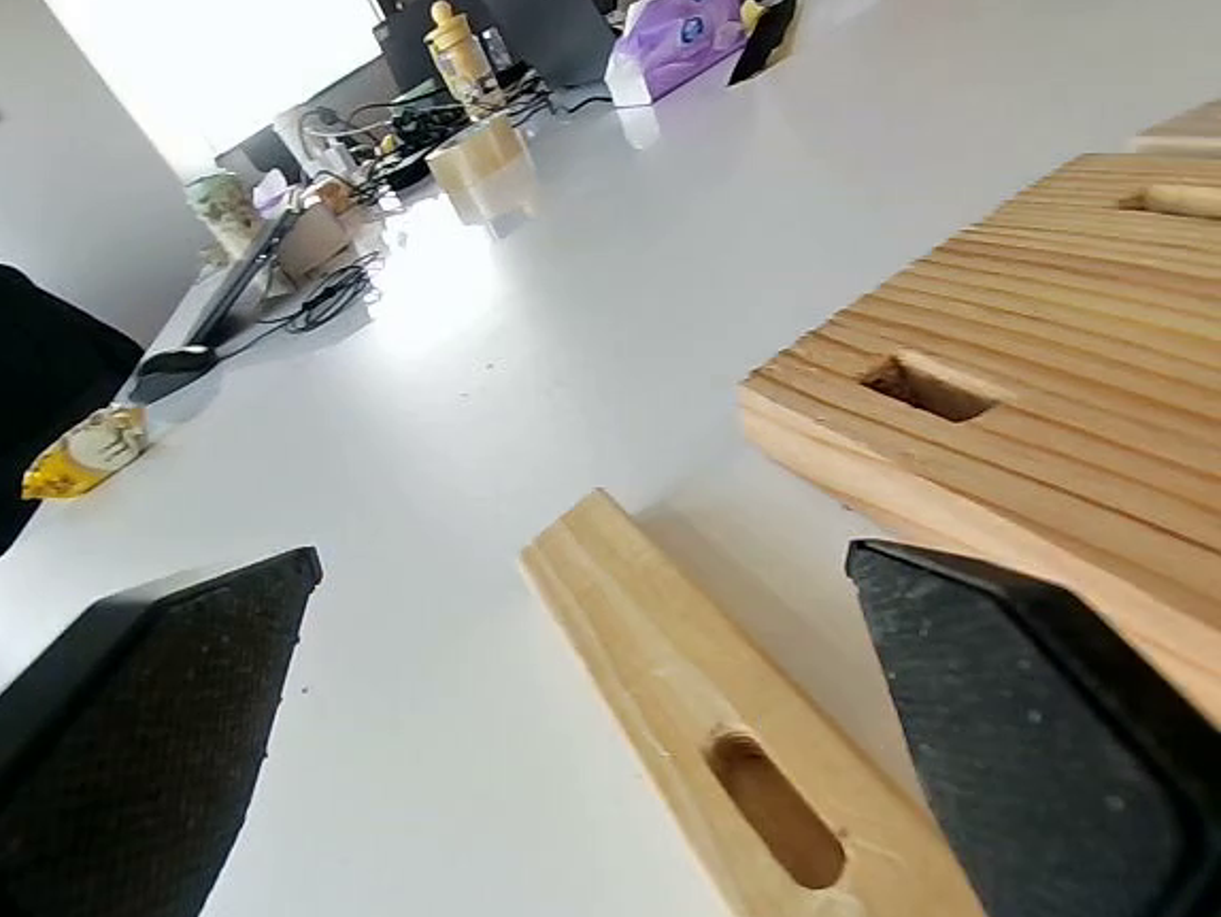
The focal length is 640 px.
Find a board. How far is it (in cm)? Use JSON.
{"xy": [841, 879], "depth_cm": 10.4}
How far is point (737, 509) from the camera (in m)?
0.201
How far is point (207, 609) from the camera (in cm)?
7.2
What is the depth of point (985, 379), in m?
0.158
